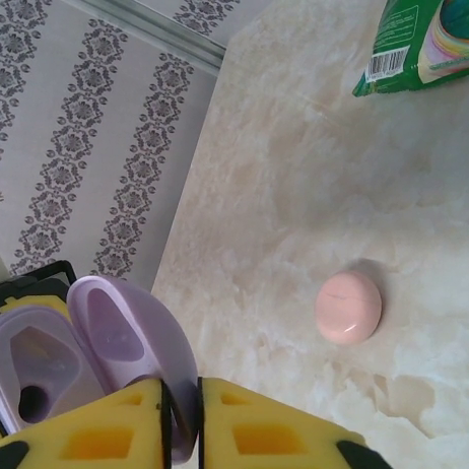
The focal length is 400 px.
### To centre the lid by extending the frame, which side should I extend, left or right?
Left.

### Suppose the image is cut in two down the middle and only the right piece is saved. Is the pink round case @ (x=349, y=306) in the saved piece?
Yes.

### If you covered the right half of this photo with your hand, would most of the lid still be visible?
Yes.

